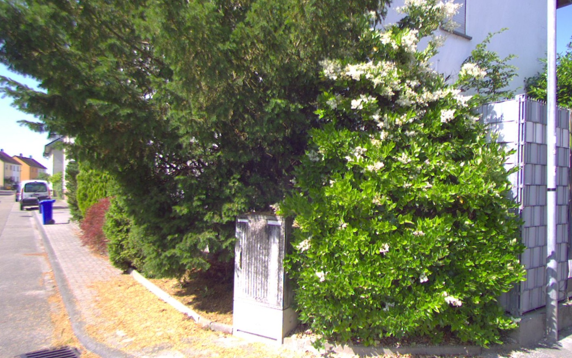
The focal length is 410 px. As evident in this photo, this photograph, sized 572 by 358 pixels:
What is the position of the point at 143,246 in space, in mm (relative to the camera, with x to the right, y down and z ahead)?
(-1623, 738, 4792)

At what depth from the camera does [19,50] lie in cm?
374

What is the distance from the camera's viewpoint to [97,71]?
4.29m

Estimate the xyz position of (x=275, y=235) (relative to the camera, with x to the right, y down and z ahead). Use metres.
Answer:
(-0.10, 0.53, 3.97)

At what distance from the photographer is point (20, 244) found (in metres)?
11.2

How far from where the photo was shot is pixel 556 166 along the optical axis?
3.93 metres

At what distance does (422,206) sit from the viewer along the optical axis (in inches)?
142

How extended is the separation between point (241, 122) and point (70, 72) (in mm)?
1634

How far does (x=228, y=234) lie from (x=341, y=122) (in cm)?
164

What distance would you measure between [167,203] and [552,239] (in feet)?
13.1

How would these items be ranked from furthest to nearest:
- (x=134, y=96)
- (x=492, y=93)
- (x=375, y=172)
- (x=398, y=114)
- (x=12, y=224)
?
1. (x=12, y=224)
2. (x=492, y=93)
3. (x=134, y=96)
4. (x=398, y=114)
5. (x=375, y=172)

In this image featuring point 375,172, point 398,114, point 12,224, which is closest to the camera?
point 375,172

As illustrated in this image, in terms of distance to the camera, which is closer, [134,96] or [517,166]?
[517,166]

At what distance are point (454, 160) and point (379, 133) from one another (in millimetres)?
835

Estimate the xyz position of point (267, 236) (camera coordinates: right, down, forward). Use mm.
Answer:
(-177, 534, 4002)

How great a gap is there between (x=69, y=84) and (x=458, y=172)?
3.77 metres

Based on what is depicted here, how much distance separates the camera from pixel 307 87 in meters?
4.31

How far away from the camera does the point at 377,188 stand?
11.4 feet

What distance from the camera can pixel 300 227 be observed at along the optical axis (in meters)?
3.71

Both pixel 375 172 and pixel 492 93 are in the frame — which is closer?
pixel 375 172

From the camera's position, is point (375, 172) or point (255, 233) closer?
point (375, 172)

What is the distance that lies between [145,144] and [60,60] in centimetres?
106

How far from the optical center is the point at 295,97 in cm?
445
